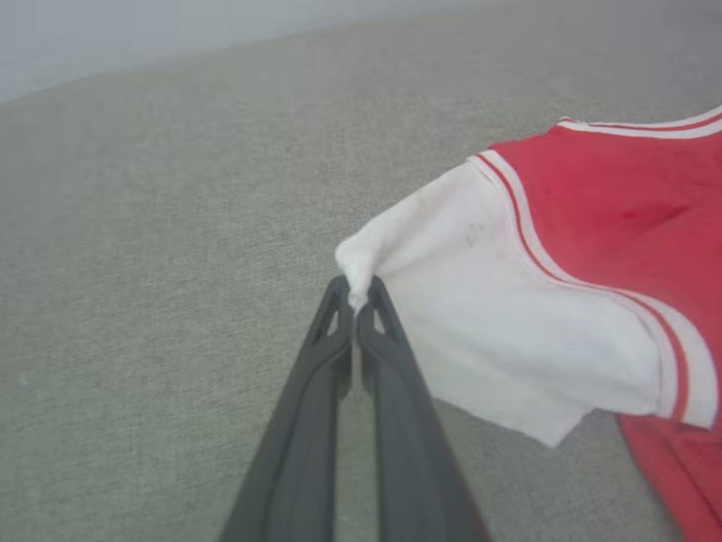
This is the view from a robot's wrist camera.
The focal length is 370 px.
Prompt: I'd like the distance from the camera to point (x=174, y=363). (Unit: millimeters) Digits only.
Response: 179

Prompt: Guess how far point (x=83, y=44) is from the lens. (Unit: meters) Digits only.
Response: 0.436

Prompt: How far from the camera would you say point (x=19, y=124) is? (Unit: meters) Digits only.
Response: 0.280

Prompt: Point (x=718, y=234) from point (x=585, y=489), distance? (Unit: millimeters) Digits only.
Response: 145

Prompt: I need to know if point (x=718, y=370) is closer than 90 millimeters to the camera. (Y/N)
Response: N.

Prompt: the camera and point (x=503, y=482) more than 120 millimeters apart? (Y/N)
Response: Y.

